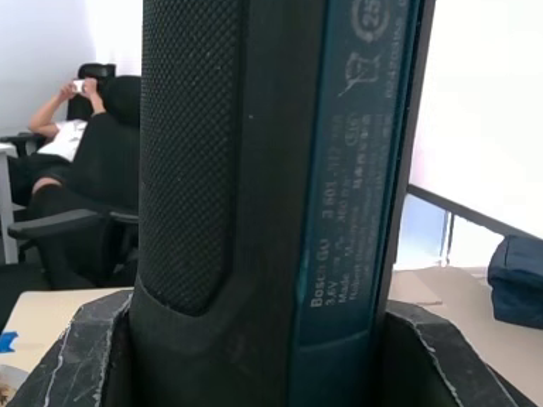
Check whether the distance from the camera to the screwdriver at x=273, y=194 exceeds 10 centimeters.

no

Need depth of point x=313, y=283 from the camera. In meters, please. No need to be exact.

Maybe 0.06 meters.

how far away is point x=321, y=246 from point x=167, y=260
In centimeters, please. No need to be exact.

approx 2 centimeters

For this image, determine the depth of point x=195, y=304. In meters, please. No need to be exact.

Point x=195, y=304 sits about 0.07 meters away.

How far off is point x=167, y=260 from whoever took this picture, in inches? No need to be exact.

Roughly 3 inches.

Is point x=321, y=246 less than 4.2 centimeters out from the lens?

no

